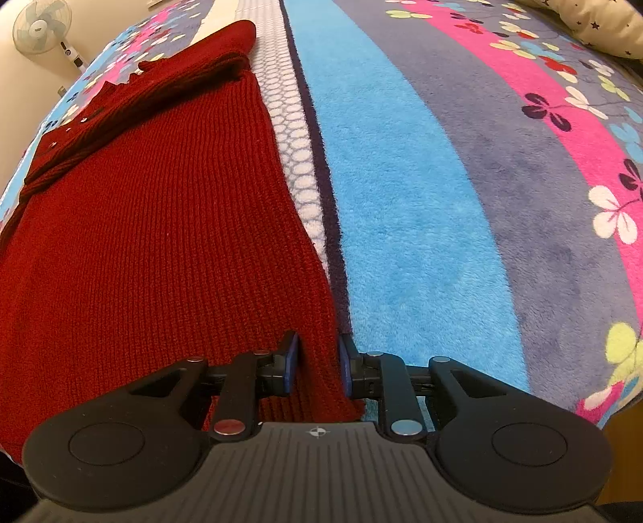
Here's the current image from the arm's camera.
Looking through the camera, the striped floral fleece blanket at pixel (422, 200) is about 18.9 cm away.
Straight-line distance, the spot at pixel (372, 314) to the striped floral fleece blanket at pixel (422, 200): 8.4 cm.
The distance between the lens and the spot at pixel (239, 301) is 15.4 cm.
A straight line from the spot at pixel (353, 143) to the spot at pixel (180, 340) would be 18.4 cm long.
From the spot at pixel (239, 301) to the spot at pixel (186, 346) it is 3.9 cm.
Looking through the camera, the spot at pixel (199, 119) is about 25.5 cm away.
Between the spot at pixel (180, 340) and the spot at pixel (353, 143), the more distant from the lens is the spot at pixel (353, 143).
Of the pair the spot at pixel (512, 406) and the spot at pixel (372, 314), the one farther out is the spot at pixel (372, 314).
